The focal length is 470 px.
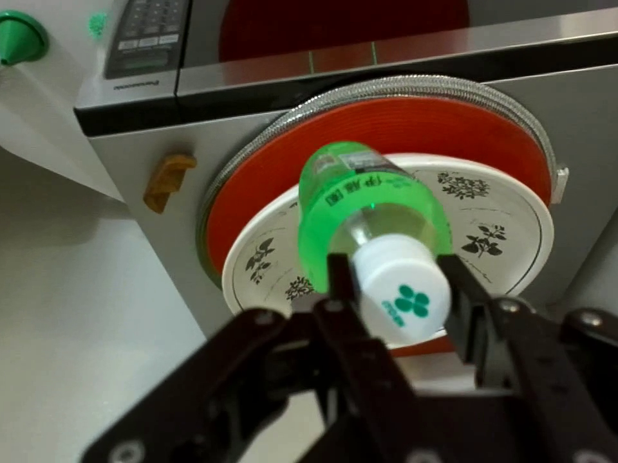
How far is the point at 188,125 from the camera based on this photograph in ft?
1.351

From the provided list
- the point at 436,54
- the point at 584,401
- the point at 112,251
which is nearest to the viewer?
the point at 584,401

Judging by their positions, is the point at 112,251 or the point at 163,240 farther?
the point at 112,251

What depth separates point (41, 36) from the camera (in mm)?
641

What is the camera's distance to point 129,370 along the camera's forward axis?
0.777 m

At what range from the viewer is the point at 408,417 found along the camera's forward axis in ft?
0.257

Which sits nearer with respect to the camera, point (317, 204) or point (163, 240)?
point (317, 204)

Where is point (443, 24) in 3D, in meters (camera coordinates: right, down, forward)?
(0.119, -0.184, 0.420)

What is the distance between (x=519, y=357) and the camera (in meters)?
0.099

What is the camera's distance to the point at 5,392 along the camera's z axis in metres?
0.762

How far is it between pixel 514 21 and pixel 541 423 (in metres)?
0.417

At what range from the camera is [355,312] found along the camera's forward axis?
0.125m

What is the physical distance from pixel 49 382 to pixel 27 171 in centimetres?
50.6

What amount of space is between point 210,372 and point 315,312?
0.115ft

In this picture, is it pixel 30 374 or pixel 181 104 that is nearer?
pixel 181 104

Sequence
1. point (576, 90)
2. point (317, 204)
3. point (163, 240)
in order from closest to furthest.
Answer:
point (317, 204) < point (576, 90) < point (163, 240)

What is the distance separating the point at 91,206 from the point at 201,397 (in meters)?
0.990

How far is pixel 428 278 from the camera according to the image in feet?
0.502

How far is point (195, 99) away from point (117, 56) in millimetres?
110

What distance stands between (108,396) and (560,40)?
765 mm

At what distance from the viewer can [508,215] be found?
1.542ft

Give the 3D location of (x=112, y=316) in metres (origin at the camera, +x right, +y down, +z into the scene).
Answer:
(-0.346, 0.150, 0.834)

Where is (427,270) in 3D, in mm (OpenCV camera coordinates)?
(38, 13, 153)
